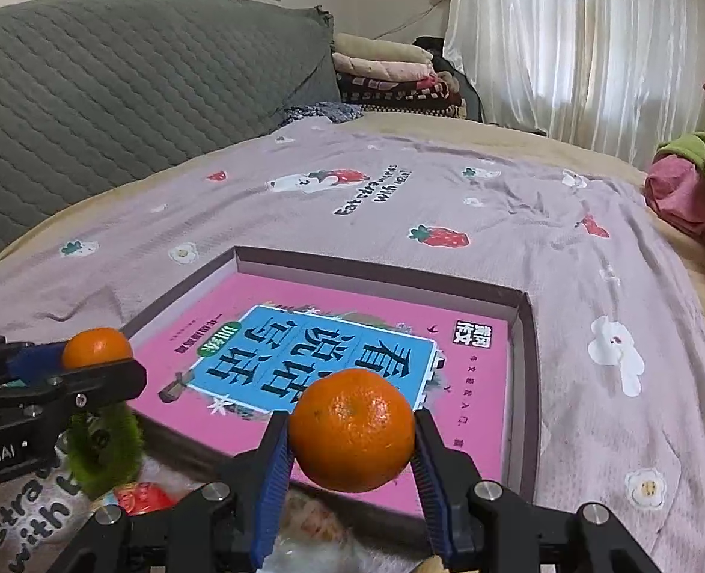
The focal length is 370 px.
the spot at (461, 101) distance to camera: 215.3cm.
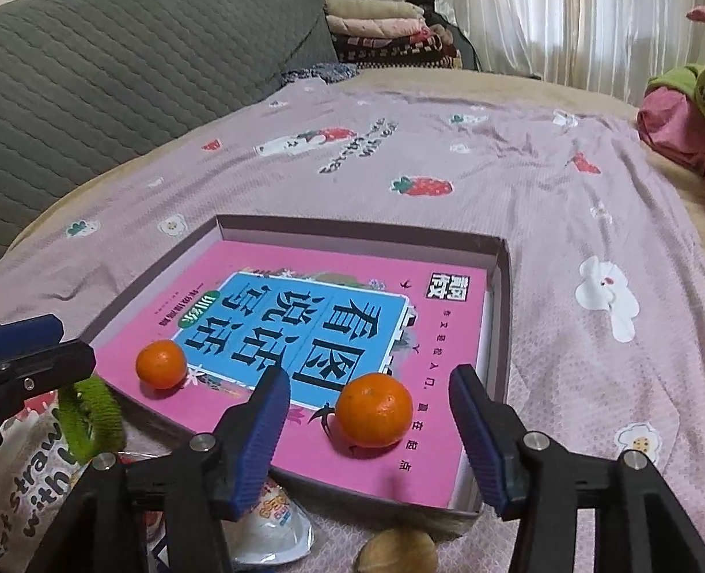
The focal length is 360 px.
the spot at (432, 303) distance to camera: 26.4cm.
